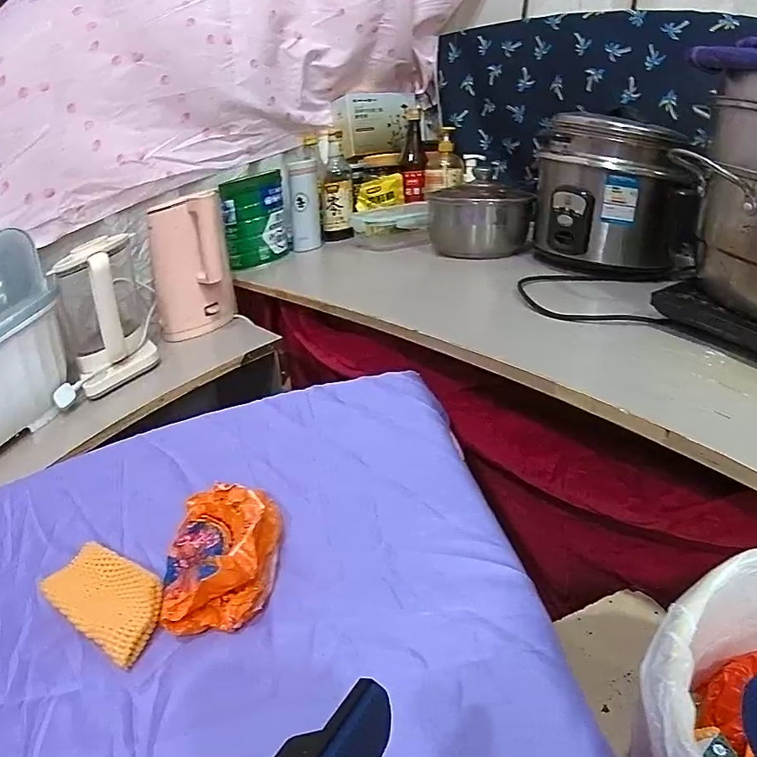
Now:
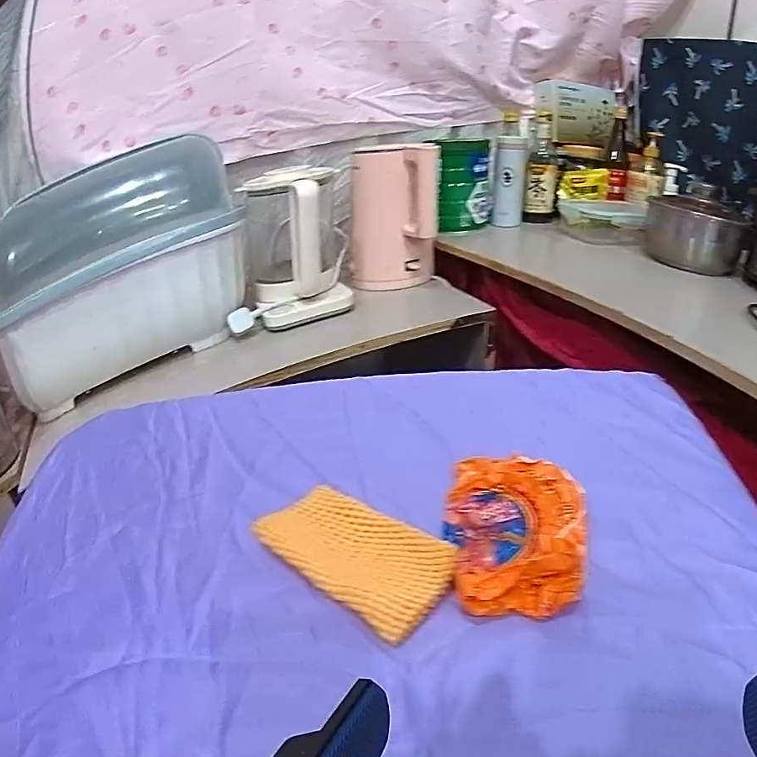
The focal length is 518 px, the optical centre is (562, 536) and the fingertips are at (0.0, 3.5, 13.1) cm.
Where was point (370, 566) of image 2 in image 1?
[112, 605]
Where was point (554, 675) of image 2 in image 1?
[235, 681]
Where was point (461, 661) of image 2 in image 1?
[170, 677]
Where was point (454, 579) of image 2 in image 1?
[160, 606]
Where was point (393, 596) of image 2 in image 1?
[121, 629]
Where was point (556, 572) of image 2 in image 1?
[235, 587]
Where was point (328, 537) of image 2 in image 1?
[88, 586]
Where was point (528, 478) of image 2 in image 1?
[223, 504]
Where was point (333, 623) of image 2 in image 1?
[90, 658]
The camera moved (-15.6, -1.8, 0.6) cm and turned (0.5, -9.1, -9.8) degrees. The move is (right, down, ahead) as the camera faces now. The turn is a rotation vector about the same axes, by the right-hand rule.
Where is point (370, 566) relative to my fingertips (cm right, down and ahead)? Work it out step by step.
Match in image 1: (112, 605)
Lens distortion: too large to triangulate
Depth: about 29.3 cm
Right of the camera: about -11.4 cm
Down from the camera: about 1.7 cm
Offset = (right, down, depth) - fingertips = (-11.4, 1.7, 29.3) - (0.0, 3.5, 13.1) = (-11.4, -1.8, 16.2) cm
Is that point where the fingertips would close? no
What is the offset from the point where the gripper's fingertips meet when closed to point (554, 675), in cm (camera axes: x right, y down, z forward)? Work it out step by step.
Match in image 1: (235, 681)
Lens distortion: too large to triangulate
Depth: about 27.1 cm
Right of the camera = (x - centre x) * depth / focal length = (554 - 562) * 27.1 / 518 = -0.4 cm
Down from the camera = (y - centre y) * depth / focal length = (675 - 536) * 27.1 / 518 = 7.3 cm
Offset = (right, down, depth) - fingertips = (-0.4, 7.3, 27.1) - (0.0, 3.5, 13.1) = (-0.4, 3.8, 14.0) cm
Is that point where the fingertips would close? no
